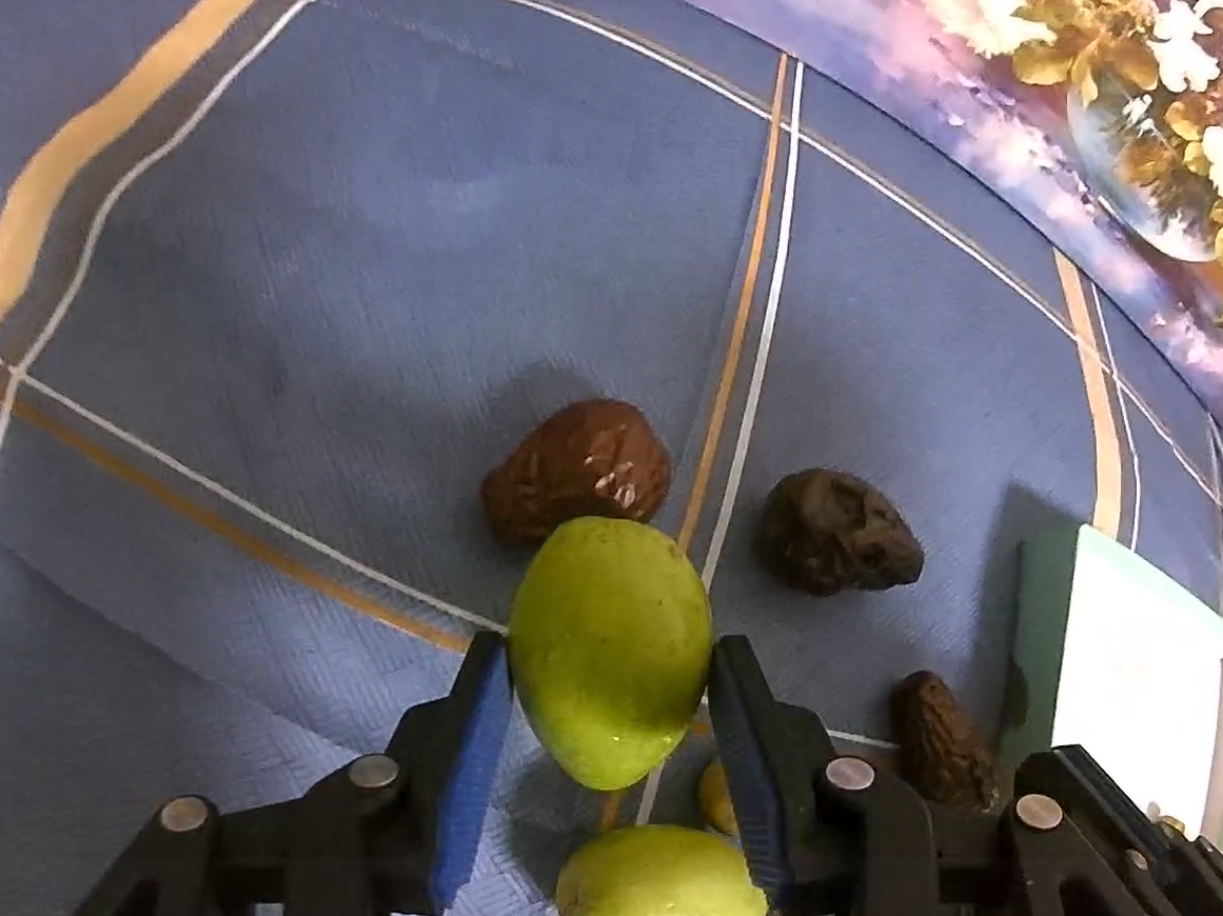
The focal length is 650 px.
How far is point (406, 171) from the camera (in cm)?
17.1
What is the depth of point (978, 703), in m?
0.191
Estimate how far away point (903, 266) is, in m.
0.231
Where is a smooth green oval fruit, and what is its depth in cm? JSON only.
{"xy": [612, 610], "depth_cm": 10.4}
